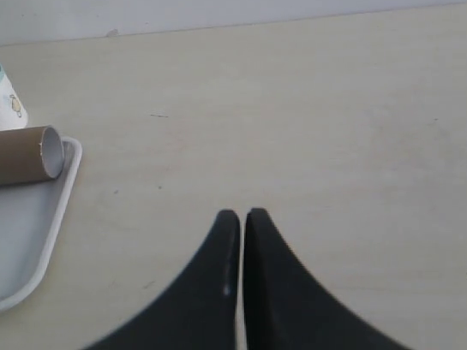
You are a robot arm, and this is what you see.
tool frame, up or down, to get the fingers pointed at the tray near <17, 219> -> down
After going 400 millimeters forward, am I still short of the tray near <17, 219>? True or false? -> false
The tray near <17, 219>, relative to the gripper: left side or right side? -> left
